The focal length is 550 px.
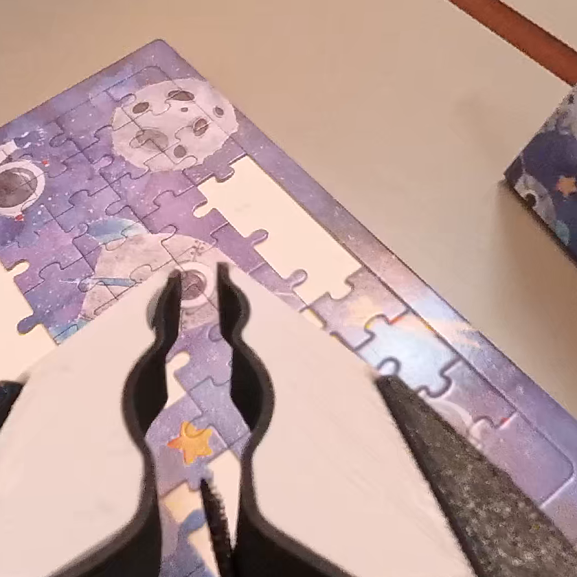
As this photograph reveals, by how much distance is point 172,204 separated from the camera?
0.844 feet

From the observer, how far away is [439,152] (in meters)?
0.280

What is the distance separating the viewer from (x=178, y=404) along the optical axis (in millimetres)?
211

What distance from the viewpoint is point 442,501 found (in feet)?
0.247

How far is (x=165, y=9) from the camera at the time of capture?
323 mm

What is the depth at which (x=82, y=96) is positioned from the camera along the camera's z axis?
288 mm

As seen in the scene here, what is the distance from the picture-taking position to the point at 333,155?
27.6 cm

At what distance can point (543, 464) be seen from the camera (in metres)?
0.211

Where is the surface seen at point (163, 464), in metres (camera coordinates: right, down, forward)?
(-0.049, 0.067, 0.198)

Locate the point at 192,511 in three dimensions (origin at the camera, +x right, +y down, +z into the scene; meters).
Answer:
(-0.037, 0.081, 0.191)

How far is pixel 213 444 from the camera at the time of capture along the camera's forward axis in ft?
0.670
